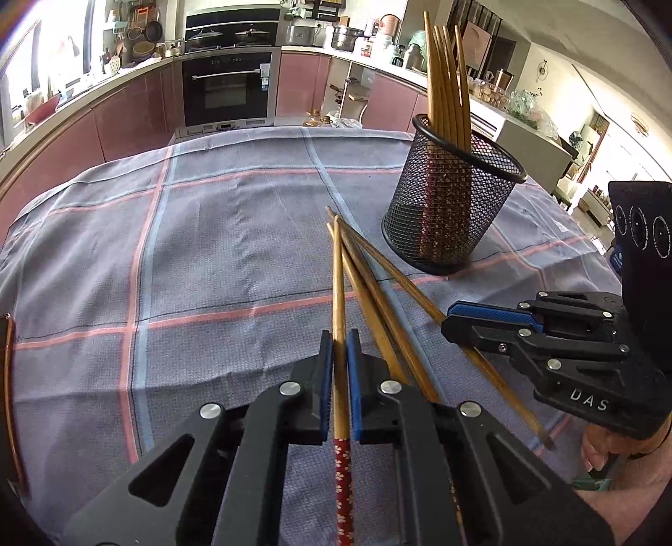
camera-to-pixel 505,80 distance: 77 cm
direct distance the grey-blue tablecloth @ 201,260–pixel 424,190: 16 cm
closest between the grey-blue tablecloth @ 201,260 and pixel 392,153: the grey-blue tablecloth @ 201,260
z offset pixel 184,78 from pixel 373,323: 122 cm
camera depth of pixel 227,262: 16 cm
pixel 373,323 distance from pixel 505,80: 135 cm
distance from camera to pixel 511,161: 15 cm
